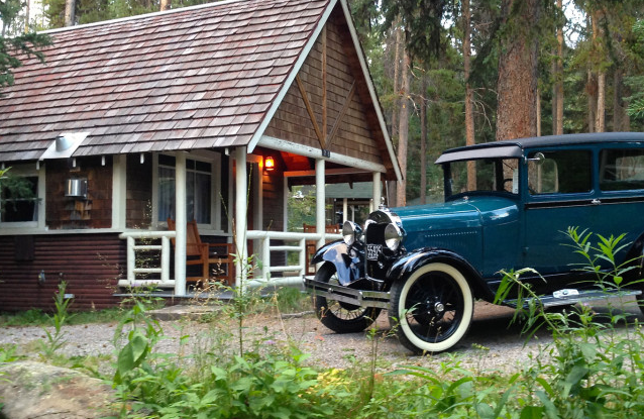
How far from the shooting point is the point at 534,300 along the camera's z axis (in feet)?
10.6

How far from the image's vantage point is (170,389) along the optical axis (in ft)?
12.0

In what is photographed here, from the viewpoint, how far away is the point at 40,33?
10889 millimetres

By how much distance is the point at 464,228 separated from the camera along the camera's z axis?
698cm

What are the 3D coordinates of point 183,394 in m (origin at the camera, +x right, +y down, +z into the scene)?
(-0.75, 0.99, 3.72)

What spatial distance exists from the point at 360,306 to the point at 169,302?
5.01 m

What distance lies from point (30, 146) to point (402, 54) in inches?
1039

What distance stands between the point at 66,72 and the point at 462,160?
28.9 feet

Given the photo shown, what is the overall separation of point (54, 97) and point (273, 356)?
33.6ft

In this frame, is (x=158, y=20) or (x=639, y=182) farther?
(x=158, y=20)

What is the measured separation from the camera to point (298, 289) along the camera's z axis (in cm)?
1115

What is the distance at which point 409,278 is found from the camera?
20.7ft

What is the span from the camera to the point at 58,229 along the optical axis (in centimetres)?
1157

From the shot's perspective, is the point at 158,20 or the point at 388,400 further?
the point at 158,20

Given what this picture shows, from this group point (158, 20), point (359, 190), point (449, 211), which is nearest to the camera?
point (449, 211)

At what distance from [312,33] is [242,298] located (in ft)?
27.5

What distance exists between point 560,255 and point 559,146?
1184 millimetres

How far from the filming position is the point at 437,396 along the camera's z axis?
3204 millimetres

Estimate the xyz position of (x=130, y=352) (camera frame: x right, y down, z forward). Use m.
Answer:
(-0.97, 0.72, 3.51)

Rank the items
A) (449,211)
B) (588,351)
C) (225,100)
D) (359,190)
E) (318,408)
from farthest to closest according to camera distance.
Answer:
(359,190), (225,100), (449,211), (318,408), (588,351)

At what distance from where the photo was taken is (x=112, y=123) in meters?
11.2

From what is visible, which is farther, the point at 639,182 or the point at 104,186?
the point at 104,186

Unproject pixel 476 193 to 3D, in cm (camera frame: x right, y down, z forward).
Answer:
(180, -19, 794)
